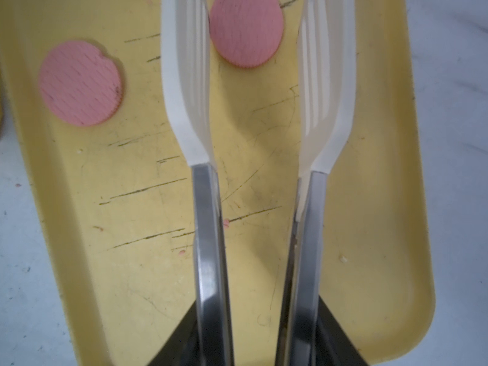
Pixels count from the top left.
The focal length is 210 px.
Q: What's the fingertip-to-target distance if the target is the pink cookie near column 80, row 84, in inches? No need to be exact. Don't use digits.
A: Six inches
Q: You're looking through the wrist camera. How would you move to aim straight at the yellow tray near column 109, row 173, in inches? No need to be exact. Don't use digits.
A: Left: three inches, then up: two inches
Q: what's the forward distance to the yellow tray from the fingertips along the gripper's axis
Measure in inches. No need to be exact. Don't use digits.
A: Two inches
